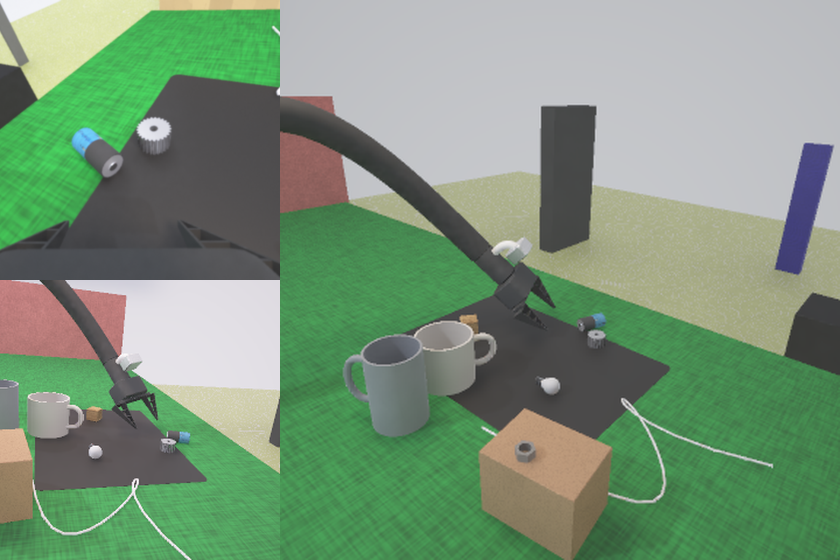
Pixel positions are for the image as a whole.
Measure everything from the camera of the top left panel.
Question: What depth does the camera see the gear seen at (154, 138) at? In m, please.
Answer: 0.180 m

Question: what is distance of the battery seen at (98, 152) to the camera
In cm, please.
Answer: 16.7 cm

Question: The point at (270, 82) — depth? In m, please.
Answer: 0.261 m

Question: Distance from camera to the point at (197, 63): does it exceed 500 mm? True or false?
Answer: False

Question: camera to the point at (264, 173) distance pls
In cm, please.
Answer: 17.3 cm

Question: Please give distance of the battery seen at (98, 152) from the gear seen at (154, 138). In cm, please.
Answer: 5.3 cm

